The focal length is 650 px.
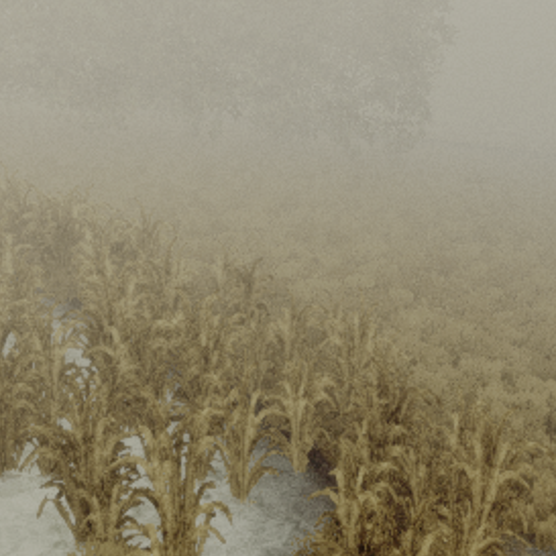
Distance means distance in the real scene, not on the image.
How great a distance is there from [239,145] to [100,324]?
25.9m

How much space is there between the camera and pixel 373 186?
90.0 ft

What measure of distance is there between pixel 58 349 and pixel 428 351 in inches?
225

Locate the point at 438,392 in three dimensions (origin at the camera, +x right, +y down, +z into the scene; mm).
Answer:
(2448, 1703, 9552)

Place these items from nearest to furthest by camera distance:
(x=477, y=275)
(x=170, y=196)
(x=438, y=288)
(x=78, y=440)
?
(x=78, y=440)
(x=438, y=288)
(x=477, y=275)
(x=170, y=196)

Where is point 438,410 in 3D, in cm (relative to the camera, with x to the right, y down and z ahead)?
(246, 199, 961)

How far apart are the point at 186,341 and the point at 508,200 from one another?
75.9ft

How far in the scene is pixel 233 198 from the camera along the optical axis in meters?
21.5

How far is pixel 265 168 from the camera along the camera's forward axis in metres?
28.6

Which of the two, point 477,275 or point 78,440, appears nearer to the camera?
point 78,440

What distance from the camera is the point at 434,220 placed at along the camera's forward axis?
21.8m

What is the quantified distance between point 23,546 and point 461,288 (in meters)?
10.9

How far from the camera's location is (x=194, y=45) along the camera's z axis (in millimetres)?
30955

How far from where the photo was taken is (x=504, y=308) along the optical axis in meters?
14.2

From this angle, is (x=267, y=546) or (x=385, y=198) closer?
(x=267, y=546)

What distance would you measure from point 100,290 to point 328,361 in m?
3.76

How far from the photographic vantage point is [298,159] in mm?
32732

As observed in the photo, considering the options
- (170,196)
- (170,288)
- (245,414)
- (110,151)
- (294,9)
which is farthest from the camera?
(294,9)

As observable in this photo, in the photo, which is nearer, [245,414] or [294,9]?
[245,414]

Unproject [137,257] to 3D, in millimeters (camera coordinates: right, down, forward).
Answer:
(-2493, -389, 12464)

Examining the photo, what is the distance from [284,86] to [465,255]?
18975 mm
